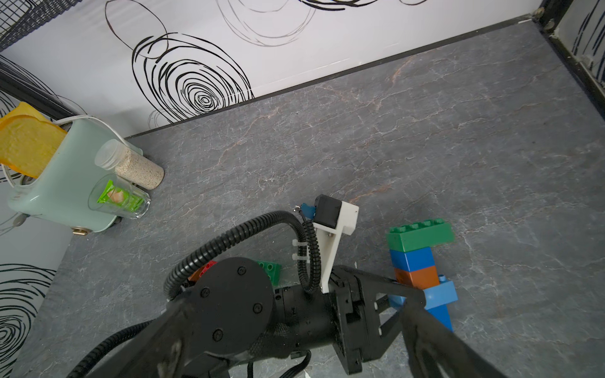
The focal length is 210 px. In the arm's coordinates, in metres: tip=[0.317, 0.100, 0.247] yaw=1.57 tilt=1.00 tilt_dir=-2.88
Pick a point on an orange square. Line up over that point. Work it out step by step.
Orange square: at (423, 278)
Where the gripper would land: (342, 308)
Gap right in the image ≈ 0.076 m
Gap up in the image ≈ 0.028 m
Image right, in the arm's axes = (cos(yaw), sin(yaw)) = (cos(1.57), sin(1.57)) = (0.001, 1.000)
Image up, in the arm's axes = (-sin(yaw), cos(yaw)) = (-1.000, 0.001)
Move = gap right × image right + gap up × image up = 0.076 × (0.001, 1.000) + 0.028 × (-1.000, 0.001) = (-0.028, 0.076) m
New position = tip + move = (0.317, 0.100) + (-0.028, 0.076) = (0.289, 0.176) m
Length of the move = √((-0.028)² + 0.076²) = 0.081 m
Already lined up (within 0.02 m)? 0.081 ≥ 0.02, so no
